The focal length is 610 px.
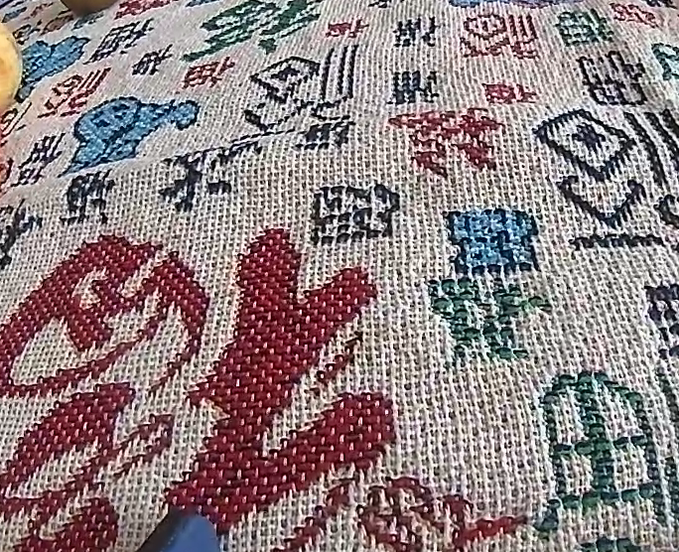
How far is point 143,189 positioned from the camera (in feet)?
0.61

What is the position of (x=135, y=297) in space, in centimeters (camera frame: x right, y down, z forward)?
(-5.7, 0.5, 16.5)

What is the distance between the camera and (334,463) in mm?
121

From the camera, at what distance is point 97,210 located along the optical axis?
0.618ft

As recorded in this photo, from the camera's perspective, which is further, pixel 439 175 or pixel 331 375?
pixel 439 175

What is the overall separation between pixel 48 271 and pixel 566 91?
0.18m

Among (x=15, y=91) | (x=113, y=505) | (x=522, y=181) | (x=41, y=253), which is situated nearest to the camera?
(x=113, y=505)

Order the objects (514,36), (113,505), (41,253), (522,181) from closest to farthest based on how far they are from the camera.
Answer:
(113,505), (522,181), (41,253), (514,36)

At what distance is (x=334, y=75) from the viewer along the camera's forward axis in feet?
0.74

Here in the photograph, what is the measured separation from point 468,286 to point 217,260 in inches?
2.71

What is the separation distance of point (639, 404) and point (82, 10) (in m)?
0.38

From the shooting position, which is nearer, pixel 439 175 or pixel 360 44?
pixel 439 175

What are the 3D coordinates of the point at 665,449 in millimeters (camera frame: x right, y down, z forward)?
(66, 35, 108)

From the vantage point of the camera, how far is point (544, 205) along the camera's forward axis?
161 mm

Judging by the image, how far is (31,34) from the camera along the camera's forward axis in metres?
0.35

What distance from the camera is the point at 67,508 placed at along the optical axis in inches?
4.91

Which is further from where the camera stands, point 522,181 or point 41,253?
point 41,253

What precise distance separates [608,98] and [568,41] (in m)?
0.04

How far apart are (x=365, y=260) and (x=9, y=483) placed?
109mm

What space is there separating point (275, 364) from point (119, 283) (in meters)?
0.06

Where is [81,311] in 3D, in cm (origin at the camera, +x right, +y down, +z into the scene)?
(-7.5, 0.8, 16.5)

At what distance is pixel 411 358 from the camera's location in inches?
5.29

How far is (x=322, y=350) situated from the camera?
14.1 centimetres
